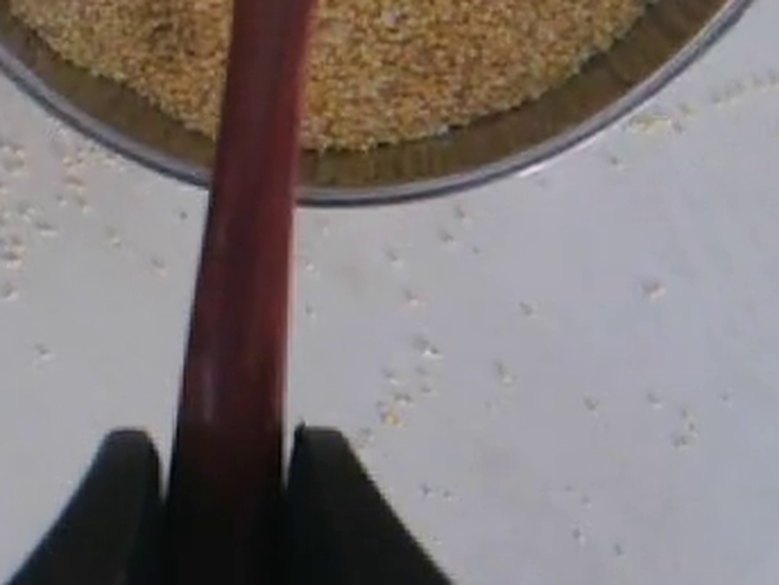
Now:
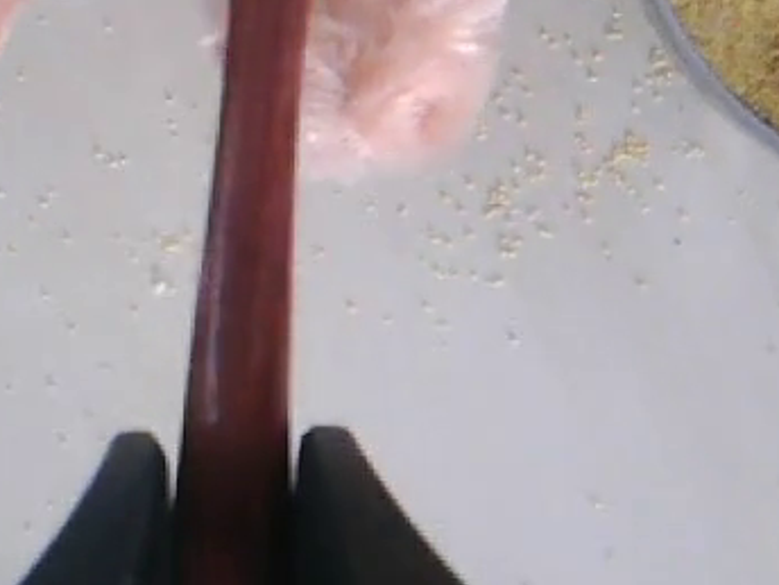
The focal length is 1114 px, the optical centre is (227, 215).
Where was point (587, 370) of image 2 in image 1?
[129, 371]
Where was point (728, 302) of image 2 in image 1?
hidden
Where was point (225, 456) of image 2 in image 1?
moved
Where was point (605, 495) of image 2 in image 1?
hidden
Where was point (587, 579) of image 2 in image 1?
hidden
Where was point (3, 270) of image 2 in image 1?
out of view
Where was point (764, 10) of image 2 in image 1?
out of view
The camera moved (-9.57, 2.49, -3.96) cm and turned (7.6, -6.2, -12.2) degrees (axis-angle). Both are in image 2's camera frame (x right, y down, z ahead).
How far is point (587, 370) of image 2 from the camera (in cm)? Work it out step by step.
In image 1: (129, 371)
Lens distortion: small
With the camera's turn undone = (129, 371) rotated by (-7.6, 6.2, 12.2) degrees = (201, 511)
Parallax in x = 201 − 587 = -386 px
Pixels from centre = 201 − 227 = -26 px
Depth = (focal length × move right − pixels from centre × move ahead) ÷ parallax = (1114 × (-9.57) − (-26) × (-3.96)) ÷ (-386) = (-10660.98 − 102.96) ÷ (-386) = -10763.94 ÷ (-386) = 27.9 cm
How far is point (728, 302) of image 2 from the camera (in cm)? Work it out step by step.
In image 1: hidden, so can't triangulate
Estimated depth ≈ 27.1 cm
